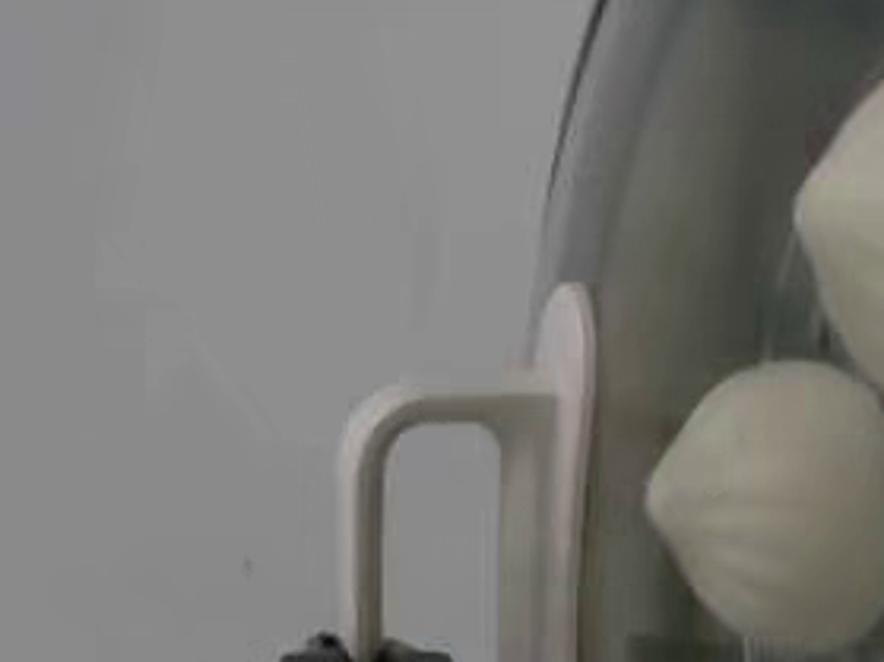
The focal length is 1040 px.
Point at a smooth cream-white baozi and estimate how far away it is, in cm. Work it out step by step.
Pixel: (781, 511)
Endpoints: (719, 384), (867, 631)
Apparent size = √((867 − 719)² + (631 − 384)²) = 288 px
True size ≈ 7.3 cm
Distance = focal length × true size ÷ apparent size = 1040 × 7.3 ÷ 288 = 26.4 cm
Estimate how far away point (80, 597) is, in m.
0.524
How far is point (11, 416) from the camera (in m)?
0.511
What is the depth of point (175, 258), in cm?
50.2
